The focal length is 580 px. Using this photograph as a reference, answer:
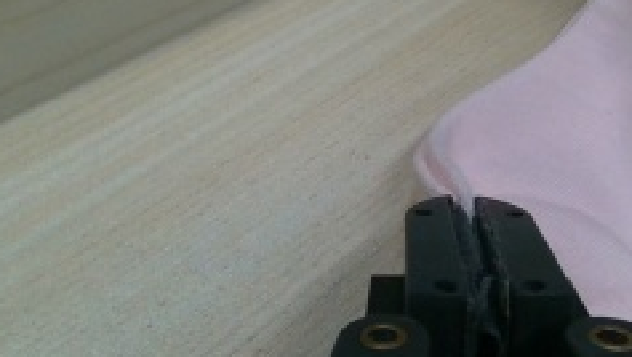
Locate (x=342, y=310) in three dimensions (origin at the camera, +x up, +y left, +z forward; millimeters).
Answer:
(-26, -5, 111)

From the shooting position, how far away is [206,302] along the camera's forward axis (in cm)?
11.1

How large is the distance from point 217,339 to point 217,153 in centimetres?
4.2

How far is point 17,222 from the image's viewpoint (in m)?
0.120

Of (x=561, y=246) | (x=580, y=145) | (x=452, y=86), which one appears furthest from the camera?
(x=452, y=86)

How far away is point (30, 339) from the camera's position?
0.107 m

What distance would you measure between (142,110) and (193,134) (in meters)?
0.013

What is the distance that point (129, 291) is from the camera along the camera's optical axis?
0.370ft

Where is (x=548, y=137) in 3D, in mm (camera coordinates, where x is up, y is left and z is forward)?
(9, -52, 125)

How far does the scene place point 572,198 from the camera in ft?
0.375

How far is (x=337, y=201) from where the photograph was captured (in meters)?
0.125

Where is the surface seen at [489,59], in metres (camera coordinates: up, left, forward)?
(0.032, -0.046, 0.151)

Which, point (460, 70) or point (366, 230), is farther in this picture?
point (460, 70)

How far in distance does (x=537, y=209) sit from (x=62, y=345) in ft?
0.296

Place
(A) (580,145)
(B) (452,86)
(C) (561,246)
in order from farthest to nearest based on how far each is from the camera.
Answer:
(B) (452,86), (A) (580,145), (C) (561,246)

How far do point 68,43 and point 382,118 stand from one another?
0.075 m

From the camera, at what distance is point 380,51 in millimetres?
151

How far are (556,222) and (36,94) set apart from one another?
0.114 meters

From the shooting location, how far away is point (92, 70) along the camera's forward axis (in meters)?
0.143

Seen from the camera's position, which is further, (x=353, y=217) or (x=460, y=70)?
(x=460, y=70)

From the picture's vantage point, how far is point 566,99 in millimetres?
133

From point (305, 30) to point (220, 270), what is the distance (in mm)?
70
